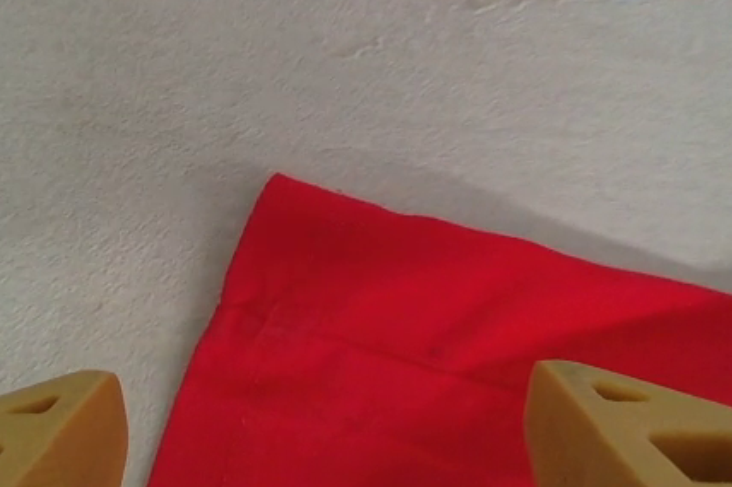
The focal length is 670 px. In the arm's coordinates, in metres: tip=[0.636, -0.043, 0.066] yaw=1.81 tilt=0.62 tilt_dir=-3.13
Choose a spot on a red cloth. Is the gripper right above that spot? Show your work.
Red cloth: pixel (346, 428)
Spot straight below the gripper: (289, 354)
Error right in the image ≈ 0.011 m
Error up in the image ≈ -0.014 m
Image right, in the arm's axes = (cos(yaw), sin(yaw)) = (cos(1.81), sin(1.81)) = (-0.237, 0.972)
Image up, in the arm's axes = (-sin(yaw), cos(yaw)) = (-0.972, -0.237)
Move = error right × image right + error up × image up = 0.011 × (-0.237, 0.972) + (-0.014) × (-0.972, -0.237) = (0.011, 0.014) m
New position = tip + move = (0.636, -0.043) + (0.011, 0.014) = (0.647, -0.029) m
Distance to move = √(0.011² + 0.014²) = 0.018 m
Lined up (within 0.02 m)? 0.018 < 0.02, so yes
